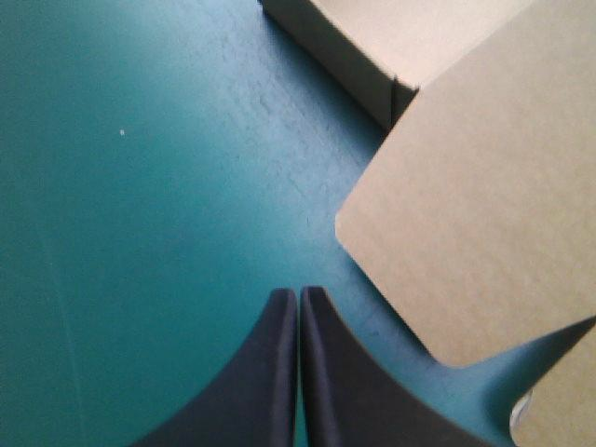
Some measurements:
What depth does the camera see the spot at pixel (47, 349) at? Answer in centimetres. roughly 37.0 cm
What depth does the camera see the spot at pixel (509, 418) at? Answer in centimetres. roughly 30.7 cm
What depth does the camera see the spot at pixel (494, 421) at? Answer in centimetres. roughly 31.1 cm
